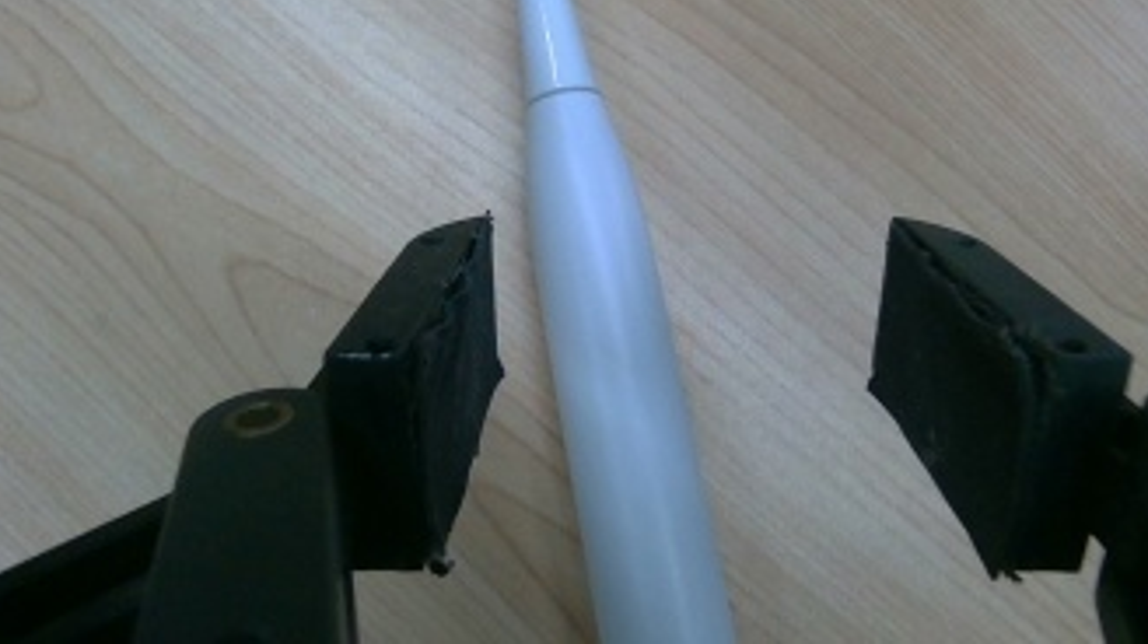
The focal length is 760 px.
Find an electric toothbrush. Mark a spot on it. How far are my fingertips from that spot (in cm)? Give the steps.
Where the fingertips would meet: pixel (685, 267), depth ≈ 11.2 cm
Electric toothbrush: pixel (603, 330), depth ≈ 14.8 cm
Ahead = object depth - fingertip depth = 14.8 - 11.2 = 3.6 cm
Right of the fingertips ≈ -1.3 cm
Down from the fingertips ≈ 1.4 cm
Straight-line distance = √(ahead² + right² + down²) = √(3.6² + (-1.3)² + 1.4²) = 4.1 cm
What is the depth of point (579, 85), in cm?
16.0
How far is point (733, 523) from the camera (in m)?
0.162
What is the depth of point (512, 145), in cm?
17.0
